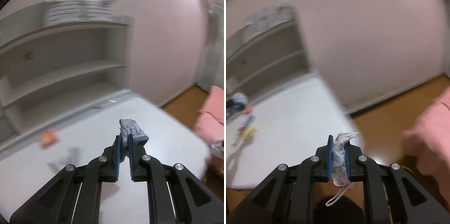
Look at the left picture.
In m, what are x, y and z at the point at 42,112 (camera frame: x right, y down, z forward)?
(-0.266, 0.003, 0.346)

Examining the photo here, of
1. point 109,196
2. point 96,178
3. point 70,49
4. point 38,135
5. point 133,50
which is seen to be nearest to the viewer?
point 96,178

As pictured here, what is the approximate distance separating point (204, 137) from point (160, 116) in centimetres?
51.1

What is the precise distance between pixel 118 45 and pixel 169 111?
1.20m

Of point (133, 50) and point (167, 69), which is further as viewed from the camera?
point (167, 69)

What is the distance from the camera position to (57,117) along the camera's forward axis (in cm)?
31.6

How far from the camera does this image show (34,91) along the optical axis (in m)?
0.27

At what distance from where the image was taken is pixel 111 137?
0.27m

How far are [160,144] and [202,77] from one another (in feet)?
9.46

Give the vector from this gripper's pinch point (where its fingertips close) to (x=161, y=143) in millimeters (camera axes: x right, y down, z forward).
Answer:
(122, 51, 134)

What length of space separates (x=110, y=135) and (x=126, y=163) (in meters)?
0.09

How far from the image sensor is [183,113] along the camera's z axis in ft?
4.09

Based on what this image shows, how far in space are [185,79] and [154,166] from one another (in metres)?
1.82

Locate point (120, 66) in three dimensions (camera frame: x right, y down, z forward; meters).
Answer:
(0.033, -0.184, 0.406)

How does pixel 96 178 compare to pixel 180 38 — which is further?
pixel 180 38

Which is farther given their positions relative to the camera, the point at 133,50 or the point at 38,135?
the point at 133,50

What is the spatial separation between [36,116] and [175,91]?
1.62 m

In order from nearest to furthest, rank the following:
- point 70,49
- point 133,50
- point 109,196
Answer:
point 109,196
point 70,49
point 133,50

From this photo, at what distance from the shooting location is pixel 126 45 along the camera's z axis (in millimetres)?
368

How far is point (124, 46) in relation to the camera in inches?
14.72

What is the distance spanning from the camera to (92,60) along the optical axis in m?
0.45

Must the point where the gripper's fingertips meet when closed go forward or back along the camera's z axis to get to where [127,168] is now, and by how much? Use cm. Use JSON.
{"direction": "forward", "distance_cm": 8.9}

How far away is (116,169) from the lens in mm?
71

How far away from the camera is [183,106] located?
4.476ft

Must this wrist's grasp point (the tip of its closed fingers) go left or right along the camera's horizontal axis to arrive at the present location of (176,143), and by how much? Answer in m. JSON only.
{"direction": "right", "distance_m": 0.172}

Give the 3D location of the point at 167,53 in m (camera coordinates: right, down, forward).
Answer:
(0.552, -0.607, 0.859)

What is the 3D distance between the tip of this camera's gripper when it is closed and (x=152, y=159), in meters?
0.06
